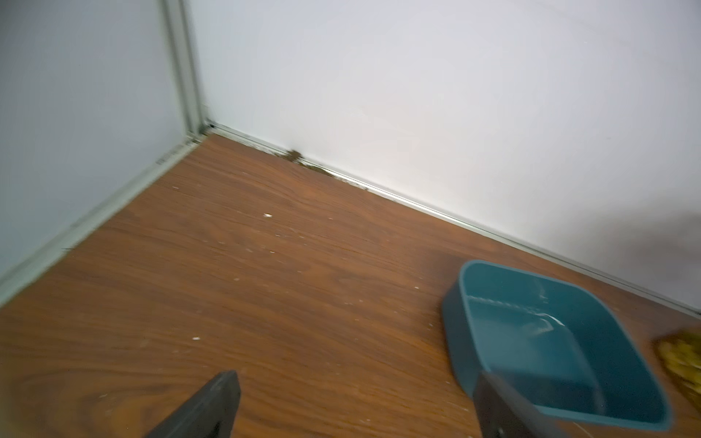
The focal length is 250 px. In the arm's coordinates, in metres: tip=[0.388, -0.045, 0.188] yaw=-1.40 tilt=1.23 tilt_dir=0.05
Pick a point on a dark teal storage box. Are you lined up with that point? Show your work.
Dark teal storage box: pixel (529, 329)
Going straight down, the gripper lands at: (291, 434)
Error right in the image ≈ 0.329 m
Error up in the image ≈ 0.124 m
Image right, in the arm's axes = (cos(yaw), sin(yaw)) = (cos(-1.40), sin(-1.40)) = (0.170, -0.985)
Image up, in the arm's axes = (-sin(yaw), cos(yaw)) = (0.985, 0.170)
Move = error right * image right + error up * image up = 0.329 * (0.170, -0.985) + 0.124 * (0.985, 0.170) = (0.178, -0.303) m
New position = tip + move = (0.388, -0.045) + (0.178, -0.303) = (0.566, -0.348) m
Distance to move = sqrt(0.178^2 + (-0.303)^2) = 0.351 m
Lined up (within 0.02 m)? 0.351 >= 0.02, so no
